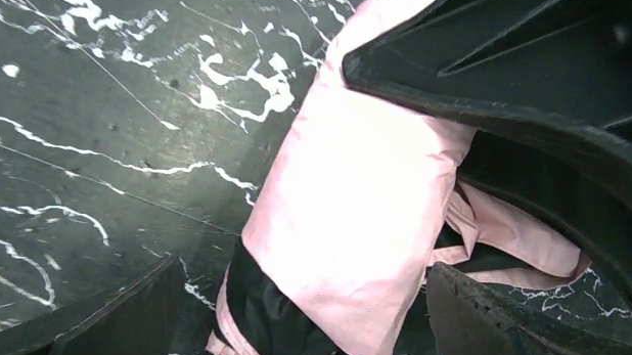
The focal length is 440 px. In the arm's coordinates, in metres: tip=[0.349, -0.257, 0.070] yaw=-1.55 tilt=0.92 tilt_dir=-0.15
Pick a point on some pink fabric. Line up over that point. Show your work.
Pink fabric: at (359, 198)
Going straight down, the gripper lands at: (301, 270)
Offset right in the image ≈ 0.017 m
Offset up in the image ≈ 0.024 m
Image right, in the arm's axes = (cos(yaw), sin(yaw)) = (cos(-1.55), sin(-1.55)) = (0.021, -1.000)
Image up, in the arm's axes = (-sin(yaw), cos(yaw)) = (1.000, 0.021)
Move = offset right * image right + offset up * image up = 0.017 * (0.021, -1.000) + 0.024 * (1.000, 0.021) = (0.024, -0.016) m
Goal = tip + move = (0.349, -0.257) + (0.024, -0.016) = (0.373, -0.273) m
Length of the move = sqrt(0.024^2 + (-0.016)^2) = 0.029 m
Lined up before moving (within 0.02 m)? 0.029 >= 0.02, so no
